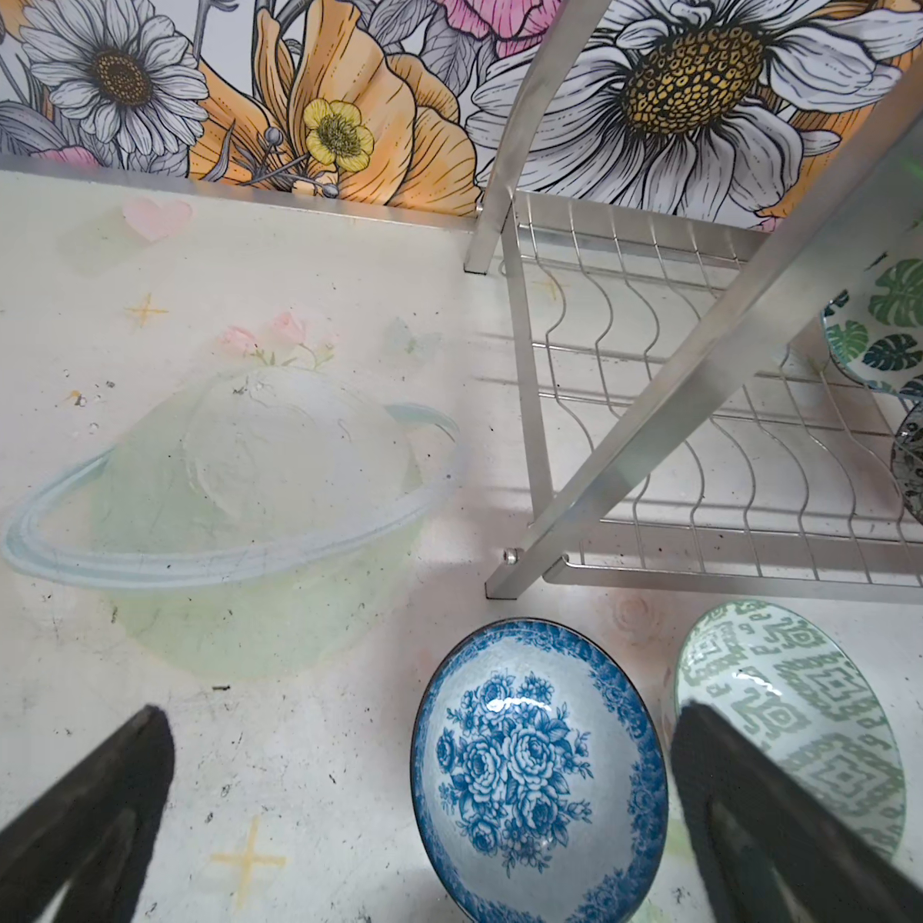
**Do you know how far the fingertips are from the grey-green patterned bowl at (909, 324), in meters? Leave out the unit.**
0.445

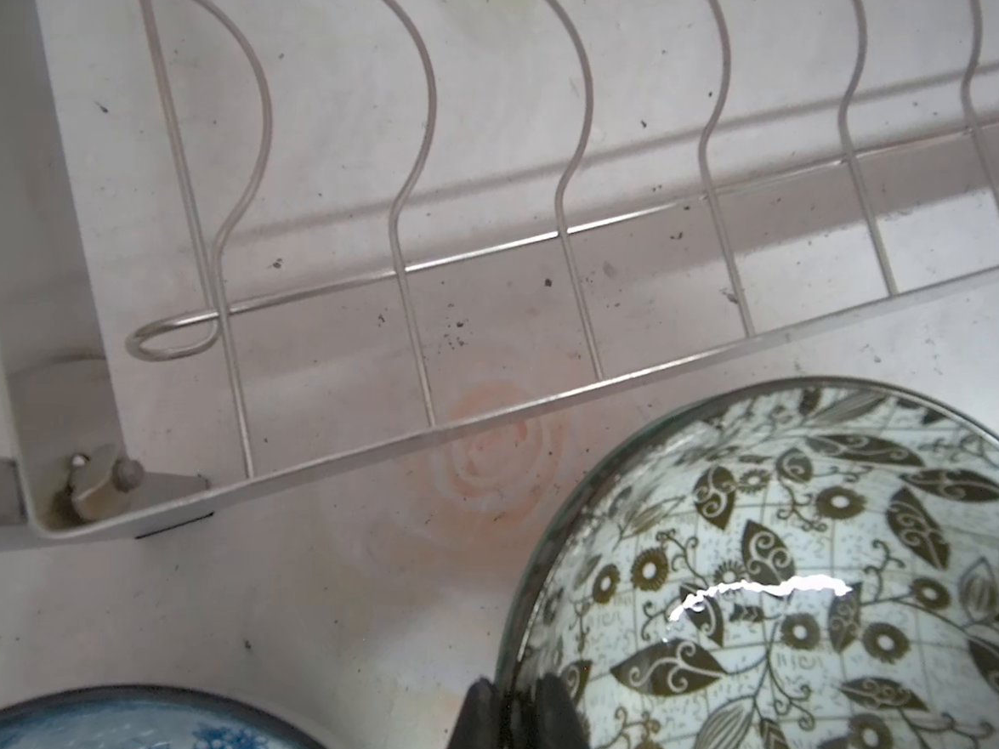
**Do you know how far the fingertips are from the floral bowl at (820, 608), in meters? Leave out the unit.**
0.087

